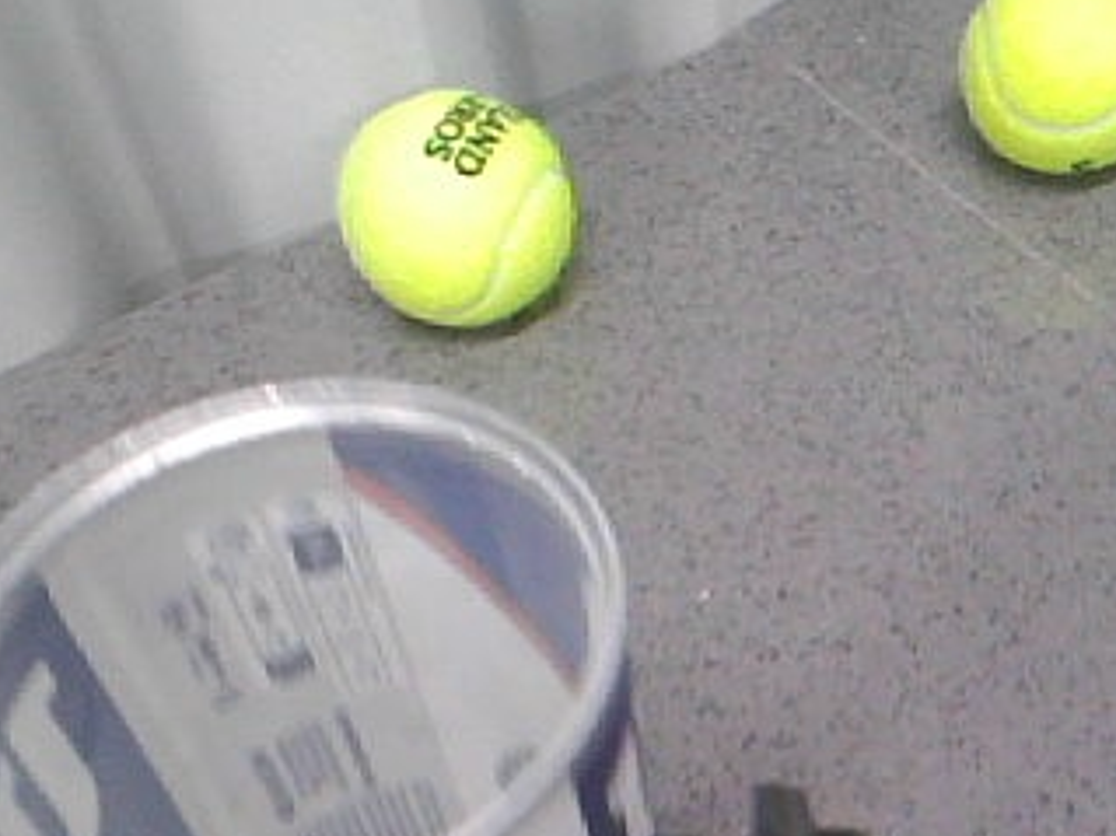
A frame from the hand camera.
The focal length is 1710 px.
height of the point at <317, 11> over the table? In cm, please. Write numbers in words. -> Six centimetres
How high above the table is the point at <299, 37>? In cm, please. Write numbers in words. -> Five centimetres
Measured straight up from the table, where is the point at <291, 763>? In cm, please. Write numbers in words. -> Fifteen centimetres
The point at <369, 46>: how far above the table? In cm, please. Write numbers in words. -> Four centimetres
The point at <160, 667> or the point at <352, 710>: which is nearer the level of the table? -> The point at <352, 710>
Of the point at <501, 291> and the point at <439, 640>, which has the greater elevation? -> The point at <439, 640>
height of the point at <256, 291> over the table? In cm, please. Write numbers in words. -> Zero centimetres
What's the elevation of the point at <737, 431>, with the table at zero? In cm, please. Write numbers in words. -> Zero centimetres
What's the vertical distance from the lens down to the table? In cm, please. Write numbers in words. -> Thirty-six centimetres
